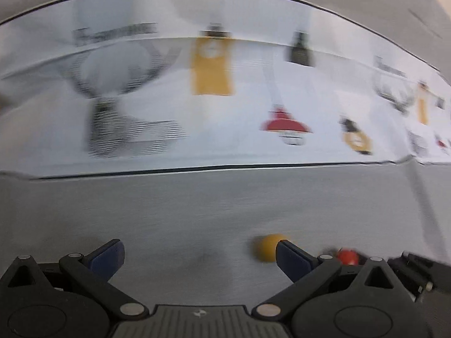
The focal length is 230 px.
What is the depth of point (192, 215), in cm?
23.5
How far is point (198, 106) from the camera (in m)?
0.316
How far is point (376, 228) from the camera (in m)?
0.243
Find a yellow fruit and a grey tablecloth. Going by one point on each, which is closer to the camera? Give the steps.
Yellow fruit: at (266, 247), depth ≈ 21.7 cm
Grey tablecloth: at (195, 208), depth ≈ 24.0 cm
Comparison: 21.7 < 24.0
Closer: yellow fruit
